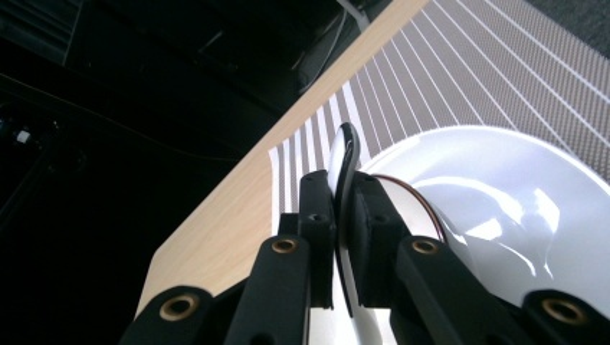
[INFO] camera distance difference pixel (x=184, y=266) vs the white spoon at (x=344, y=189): 45cm
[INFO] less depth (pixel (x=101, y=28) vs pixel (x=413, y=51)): pixel (x=413, y=51)
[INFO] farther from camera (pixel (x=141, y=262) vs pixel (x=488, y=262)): pixel (x=141, y=262)
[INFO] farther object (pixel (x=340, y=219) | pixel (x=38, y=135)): pixel (x=38, y=135)
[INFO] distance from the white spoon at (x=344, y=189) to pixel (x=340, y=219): 1cm
